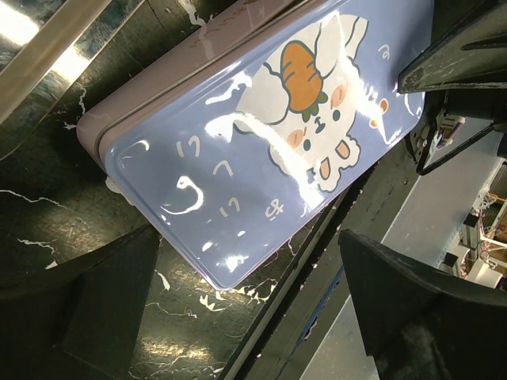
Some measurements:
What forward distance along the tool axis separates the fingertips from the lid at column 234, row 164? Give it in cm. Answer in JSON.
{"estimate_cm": 2.3}

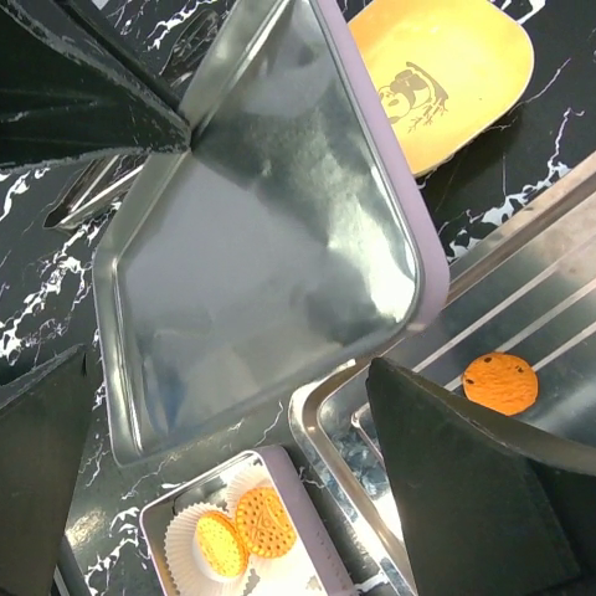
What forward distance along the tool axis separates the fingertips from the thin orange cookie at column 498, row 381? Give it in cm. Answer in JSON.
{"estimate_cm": 8.4}

